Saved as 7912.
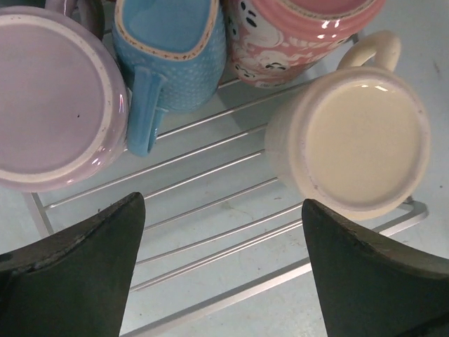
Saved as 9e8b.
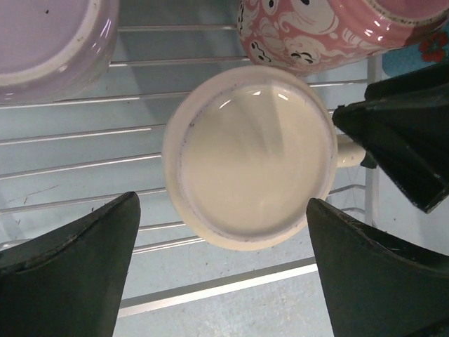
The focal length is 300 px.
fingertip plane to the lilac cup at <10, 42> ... 3.6 cm.
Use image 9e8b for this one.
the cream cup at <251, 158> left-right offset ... Right by 1.6 cm.
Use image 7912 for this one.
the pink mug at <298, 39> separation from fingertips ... 9.7 cm.
